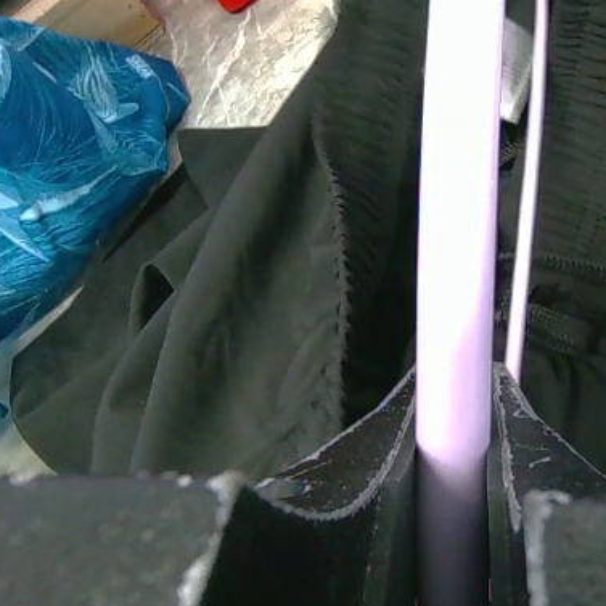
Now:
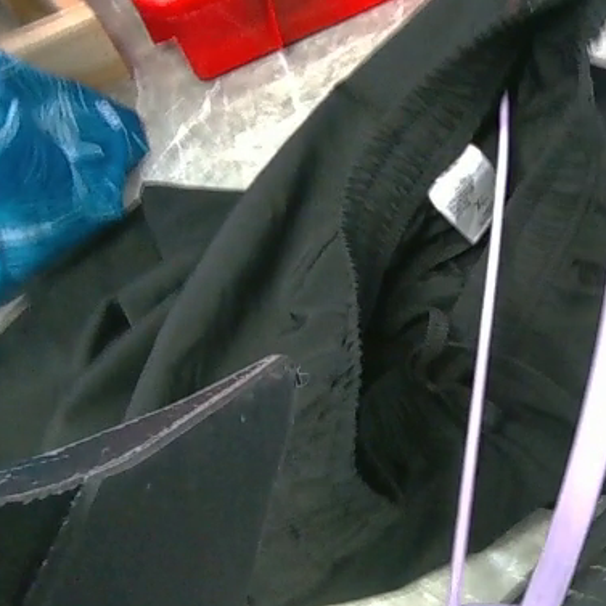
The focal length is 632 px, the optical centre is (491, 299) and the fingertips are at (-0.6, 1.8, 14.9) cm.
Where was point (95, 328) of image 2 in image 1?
[141, 297]
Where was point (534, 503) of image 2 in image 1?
out of view
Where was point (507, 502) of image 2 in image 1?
out of view
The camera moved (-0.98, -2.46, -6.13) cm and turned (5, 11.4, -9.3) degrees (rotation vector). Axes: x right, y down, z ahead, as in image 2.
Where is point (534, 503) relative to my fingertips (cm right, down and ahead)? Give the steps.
In image 1: out of view, so can't triangulate
Estimated depth ≈ 30.7 cm
Right of the camera = (x - centre x) × depth / focal length = (534 - 491) × 30.7 / 632 = 2.1 cm
Down from the camera = (y - centre y) × depth / focal length = (503 - 299) × 30.7 / 632 = 9.9 cm
From the fingertips = (right, down, depth) - fingertips = (2.1, 9.9, 30.7) - (-0.6, 1.8, 14.9) = (2.7, 8.1, 15.8) cm
Would closing now pinch that exact spot? no
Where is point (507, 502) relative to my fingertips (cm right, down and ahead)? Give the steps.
In image 1: out of view, so can't triangulate
Estimated depth ≈ 30.5 cm
Right of the camera = (x - centre x) × depth / focal length = (507 - 491) × 30.5 / 632 = 0.8 cm
Down from the camera = (y - centre y) × depth / focal length = (502 - 299) × 30.5 / 632 = 9.8 cm
From the fingertips = (right, down, depth) - fingertips = (0.8, 9.8, 30.5) - (-0.6, 1.8, 14.9) = (1.4, 8.0, 15.6) cm
Would closing now pinch that exact spot? no
